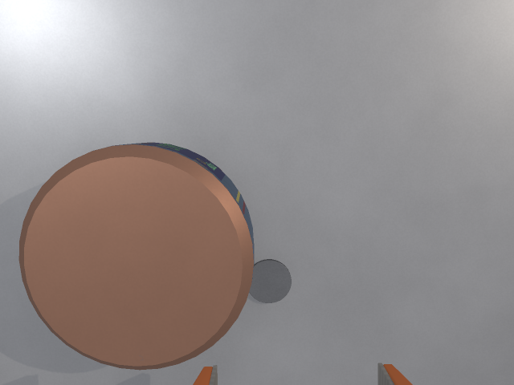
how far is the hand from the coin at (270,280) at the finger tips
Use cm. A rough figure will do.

6

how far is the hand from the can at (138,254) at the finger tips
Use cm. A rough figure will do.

7

